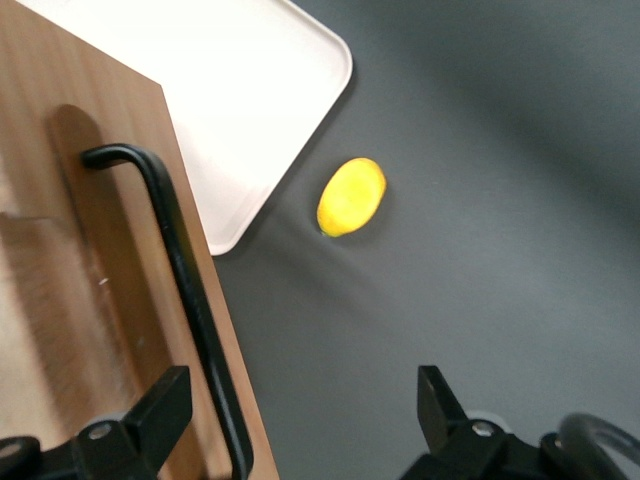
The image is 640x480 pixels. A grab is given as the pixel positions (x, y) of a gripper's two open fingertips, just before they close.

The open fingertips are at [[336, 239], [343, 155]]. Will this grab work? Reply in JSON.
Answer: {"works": true}

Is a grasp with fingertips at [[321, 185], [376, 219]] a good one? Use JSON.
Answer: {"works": true}

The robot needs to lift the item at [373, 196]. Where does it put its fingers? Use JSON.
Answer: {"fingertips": [[320, 181], [381, 217]]}

